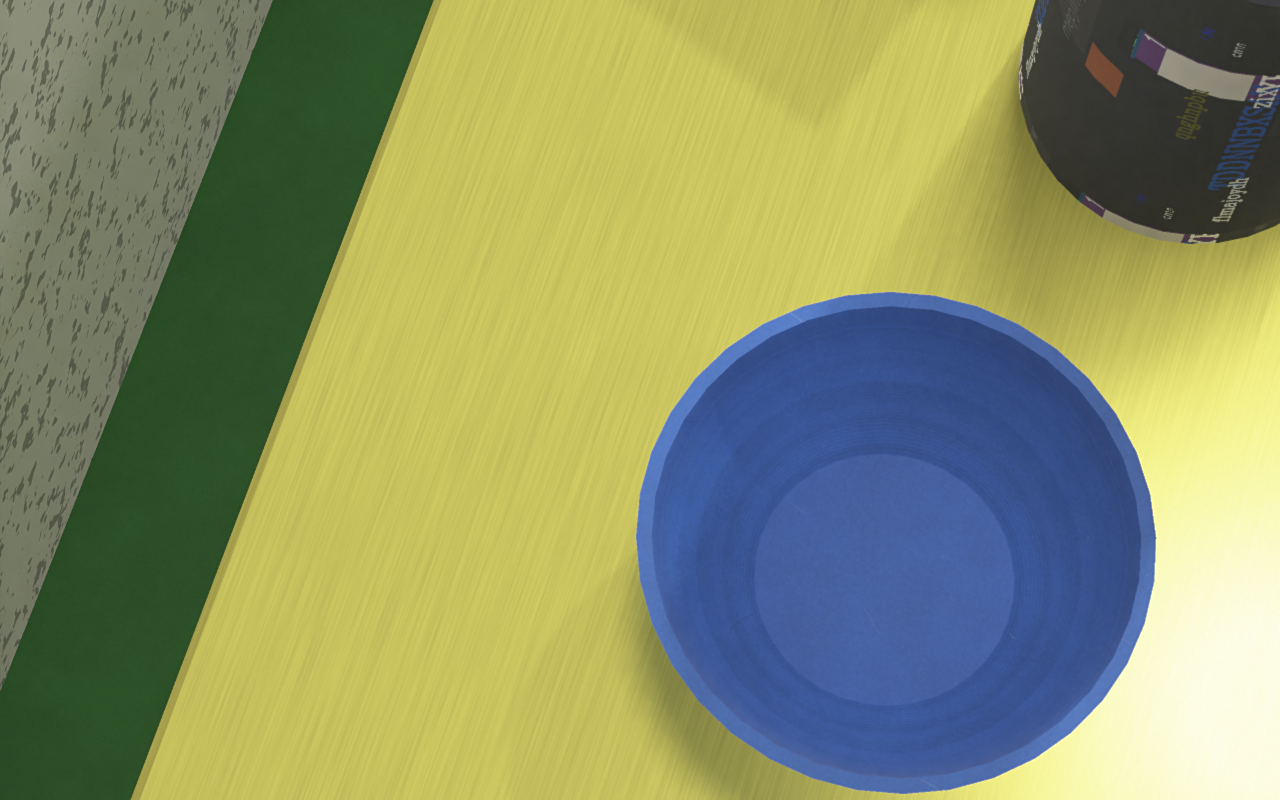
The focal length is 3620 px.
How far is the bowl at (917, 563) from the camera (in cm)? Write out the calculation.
Physical span ≈ 9.9 cm
Endpoints: (714, 360), (1078, 724)
Span in pixels = √((1078 - 714)² + (724 - 360)²) = 515 px
Distance = focal length · physical span / span in pixels = 3620 · 9.9 / 515 = 69.6 cm
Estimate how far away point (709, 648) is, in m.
0.704
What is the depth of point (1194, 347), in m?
0.744
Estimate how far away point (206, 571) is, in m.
1.471
